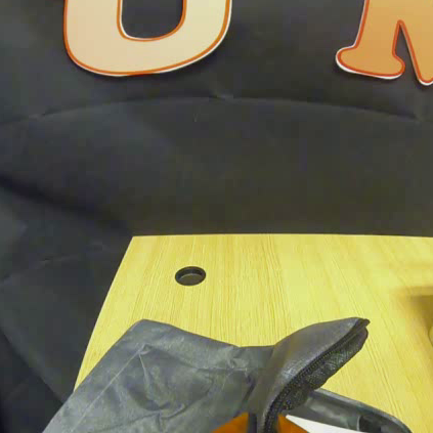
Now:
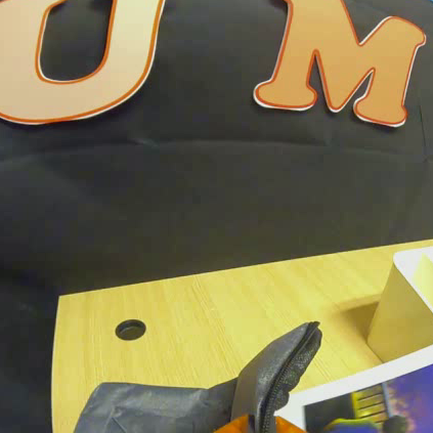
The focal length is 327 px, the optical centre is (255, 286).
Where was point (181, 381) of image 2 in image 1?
[222, 333]
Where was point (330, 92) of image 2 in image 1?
[419, 64]
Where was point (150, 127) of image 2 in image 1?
[232, 83]
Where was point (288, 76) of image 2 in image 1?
[372, 43]
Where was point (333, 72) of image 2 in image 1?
[421, 44]
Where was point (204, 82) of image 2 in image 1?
[285, 43]
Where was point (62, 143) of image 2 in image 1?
[144, 94]
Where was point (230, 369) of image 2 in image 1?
[275, 330]
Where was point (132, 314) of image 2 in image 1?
[196, 262]
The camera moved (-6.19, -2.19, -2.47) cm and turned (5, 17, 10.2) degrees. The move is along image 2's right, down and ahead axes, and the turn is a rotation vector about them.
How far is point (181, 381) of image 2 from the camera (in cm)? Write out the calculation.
Match in image 1: (222, 333)
Lens distortion: too large to triangulate
Estimated depth ≈ 48.6 cm
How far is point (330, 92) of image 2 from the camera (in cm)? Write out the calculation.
Match in image 1: (419, 64)
Lens distortion: too large to triangulate
Estimated depth ≈ 50.8 cm
